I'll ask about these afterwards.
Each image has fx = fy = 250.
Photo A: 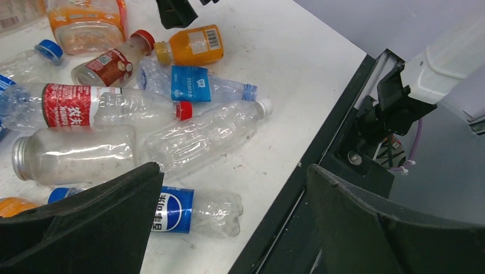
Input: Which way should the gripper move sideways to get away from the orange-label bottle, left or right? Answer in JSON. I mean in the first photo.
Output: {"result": "right"}
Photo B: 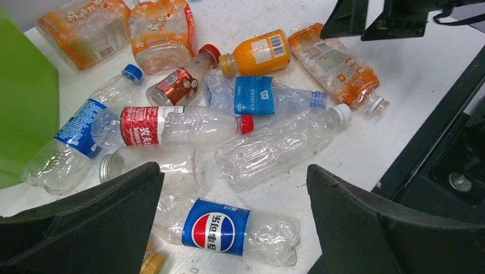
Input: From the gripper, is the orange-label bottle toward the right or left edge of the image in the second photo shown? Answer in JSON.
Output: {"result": "right"}
